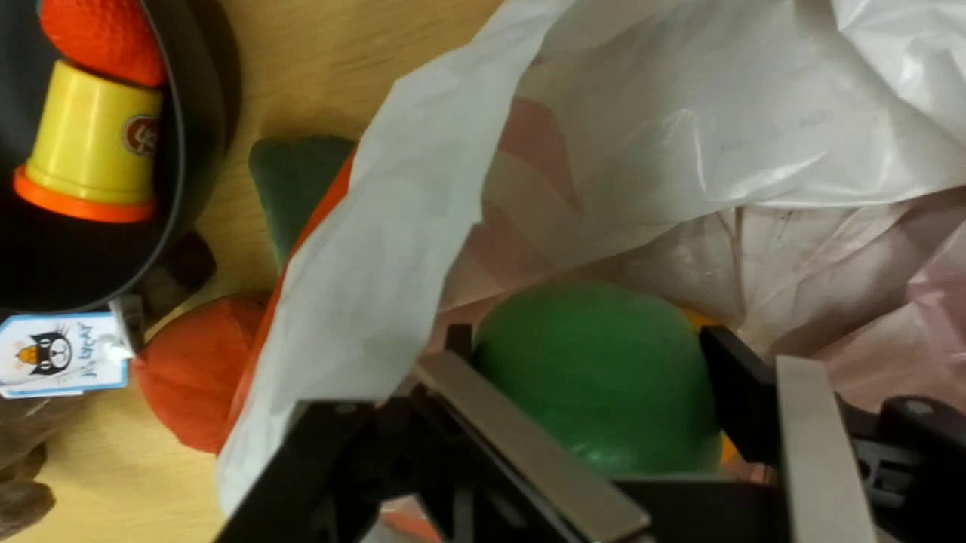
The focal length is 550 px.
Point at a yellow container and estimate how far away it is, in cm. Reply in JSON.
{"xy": [81, 178], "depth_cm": 22.1}
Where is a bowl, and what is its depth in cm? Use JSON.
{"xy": [75, 261], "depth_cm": 24.7}
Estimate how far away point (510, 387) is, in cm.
12.9
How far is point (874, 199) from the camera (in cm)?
21.0
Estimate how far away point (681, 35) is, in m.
0.208
